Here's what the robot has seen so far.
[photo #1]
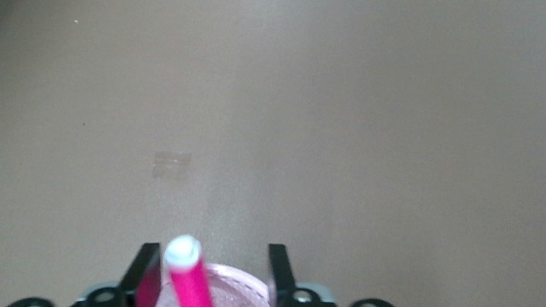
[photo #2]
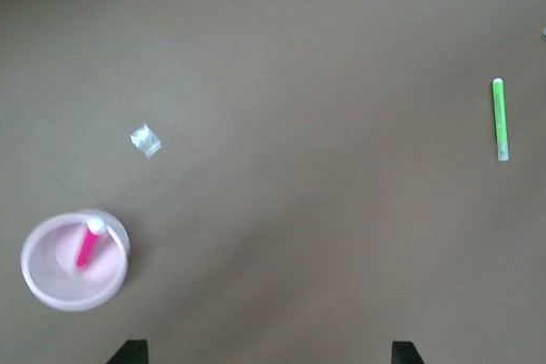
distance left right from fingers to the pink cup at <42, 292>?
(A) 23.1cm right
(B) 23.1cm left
B
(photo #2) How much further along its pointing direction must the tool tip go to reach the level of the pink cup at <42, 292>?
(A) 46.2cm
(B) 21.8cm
B
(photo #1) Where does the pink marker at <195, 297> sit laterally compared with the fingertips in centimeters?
0.7cm left.
